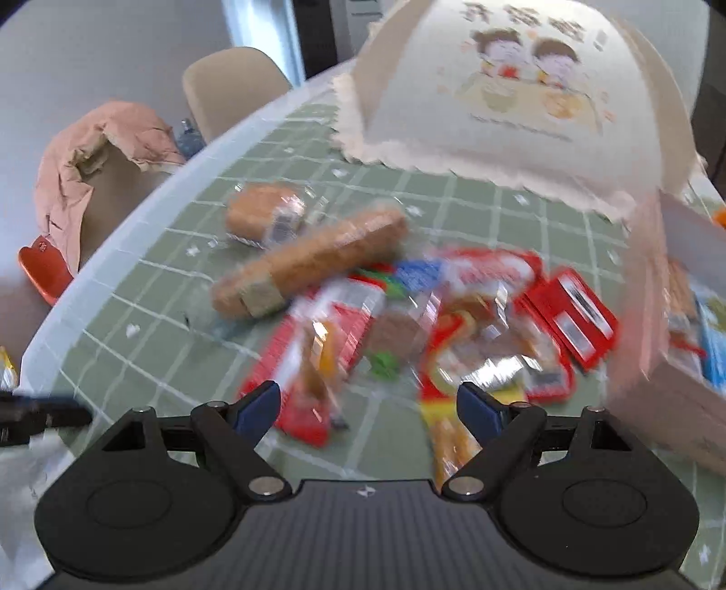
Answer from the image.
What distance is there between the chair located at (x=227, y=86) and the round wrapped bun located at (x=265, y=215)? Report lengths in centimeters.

Roughly 85 centimeters in a straight line.

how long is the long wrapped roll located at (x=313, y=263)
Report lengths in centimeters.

15 centimeters end to end.

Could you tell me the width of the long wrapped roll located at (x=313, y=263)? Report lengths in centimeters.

I'd put it at 4 centimeters.

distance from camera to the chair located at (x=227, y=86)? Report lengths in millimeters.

I'd estimate 796 millimeters.

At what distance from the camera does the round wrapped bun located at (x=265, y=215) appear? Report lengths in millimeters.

I'd say 267 millimeters.

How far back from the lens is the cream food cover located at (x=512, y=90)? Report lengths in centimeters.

Its depth is about 29 centimeters.

